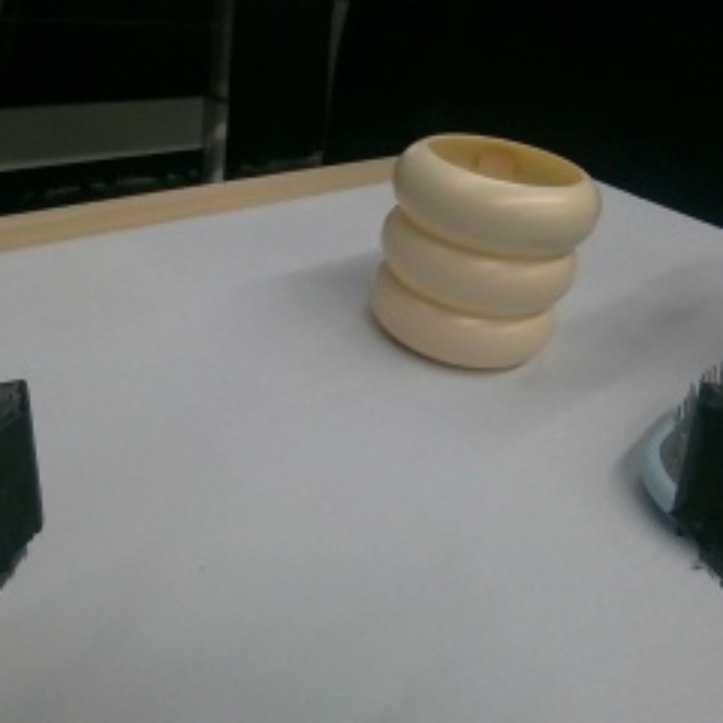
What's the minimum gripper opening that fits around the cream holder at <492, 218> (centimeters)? 9.5
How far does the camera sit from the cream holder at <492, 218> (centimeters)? 29.5
